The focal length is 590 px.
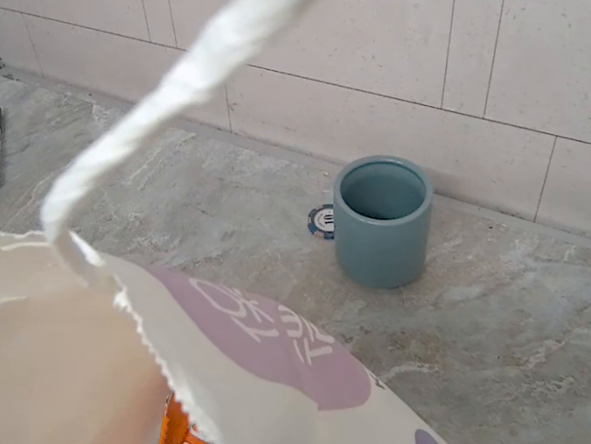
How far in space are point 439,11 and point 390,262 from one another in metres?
0.20

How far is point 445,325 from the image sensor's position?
18.08 inches

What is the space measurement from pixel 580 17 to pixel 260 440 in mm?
435

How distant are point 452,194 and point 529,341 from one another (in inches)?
6.85

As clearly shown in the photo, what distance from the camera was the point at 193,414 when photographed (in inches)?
3.45

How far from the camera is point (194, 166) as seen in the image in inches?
23.77

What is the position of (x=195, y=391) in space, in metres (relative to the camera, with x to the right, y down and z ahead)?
(-0.015, 0.023, 0.090)

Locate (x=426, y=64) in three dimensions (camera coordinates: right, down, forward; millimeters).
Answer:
(113, -129, 511)

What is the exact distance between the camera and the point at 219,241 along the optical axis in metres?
0.53

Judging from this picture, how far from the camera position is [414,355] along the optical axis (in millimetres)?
444

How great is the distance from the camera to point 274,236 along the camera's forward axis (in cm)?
53.3

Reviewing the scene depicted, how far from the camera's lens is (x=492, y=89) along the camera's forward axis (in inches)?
19.61

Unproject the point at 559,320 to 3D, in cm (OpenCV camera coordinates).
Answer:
(19.8, 6.8, 45.7)

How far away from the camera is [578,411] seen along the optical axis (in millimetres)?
411

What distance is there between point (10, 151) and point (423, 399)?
0.50 metres

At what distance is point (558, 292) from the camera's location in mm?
476

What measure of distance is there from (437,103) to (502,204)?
11.3 cm
